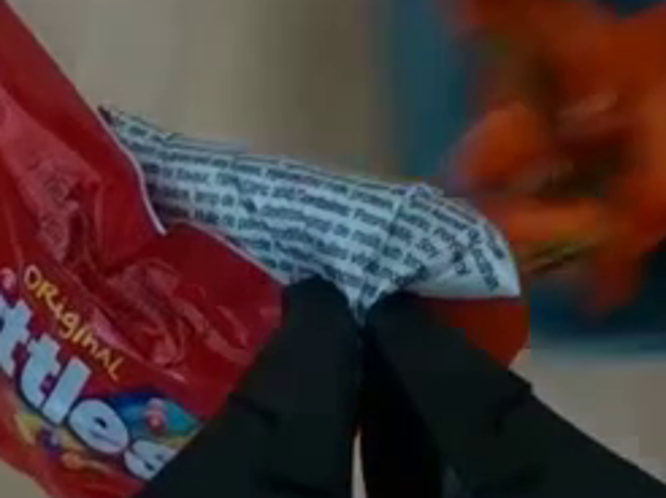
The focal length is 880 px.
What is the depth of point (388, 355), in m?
0.08
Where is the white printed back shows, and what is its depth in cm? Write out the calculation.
Position in the image: (337, 253)
Endpoints: (154, 191), (517, 279)
Apparent span = √((517 − 154)² + (279 − 191)²) = 374 px
Actual span ≈ 4.7 cm
Distance from the camera = focal length × actual span / apparent span = 880 × 4.7 / 374 = 11.1 cm
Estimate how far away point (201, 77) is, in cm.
26.3
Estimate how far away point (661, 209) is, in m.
0.25
